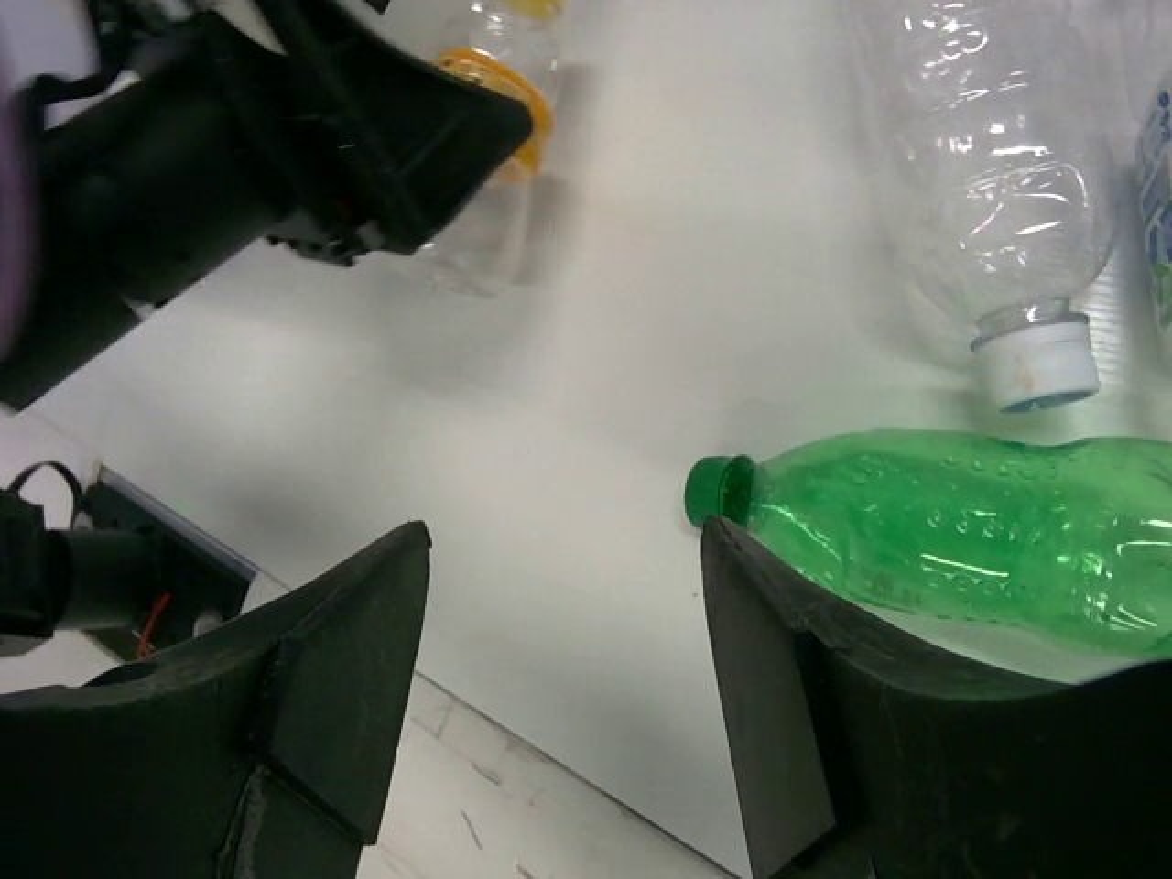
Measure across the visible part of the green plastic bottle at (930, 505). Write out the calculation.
Real size ≈ 5.8 cm
Opposite edges: (926, 614), (934, 431)
Apparent size = sqrt((934 - 926)^2 + (614 - 431)^2) = 183 px
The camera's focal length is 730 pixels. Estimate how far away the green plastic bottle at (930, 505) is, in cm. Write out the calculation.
Distance from the camera = focal length * real size / apparent size = 730 * 5.8 / 183 = 23.1 cm
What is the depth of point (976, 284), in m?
0.217
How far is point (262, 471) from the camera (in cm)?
44.3
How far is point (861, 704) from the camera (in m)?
0.063
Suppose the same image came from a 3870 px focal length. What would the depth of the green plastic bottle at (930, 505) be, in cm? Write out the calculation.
Distance from the camera = focal length * real size / apparent size = 3870 * 5.8 / 183 = 122.7 cm
